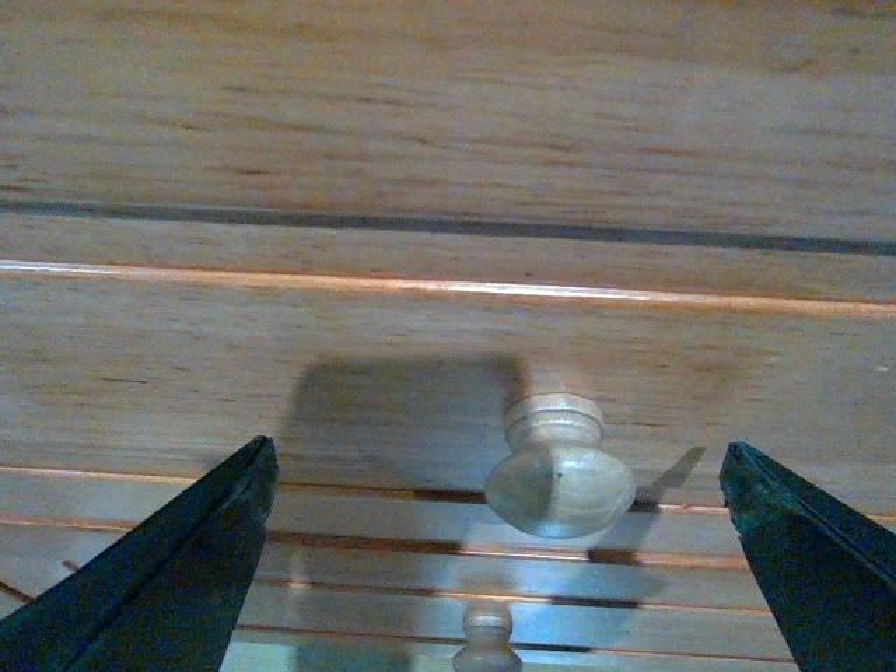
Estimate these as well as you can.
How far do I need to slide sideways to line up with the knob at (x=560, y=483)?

0.9 cm right

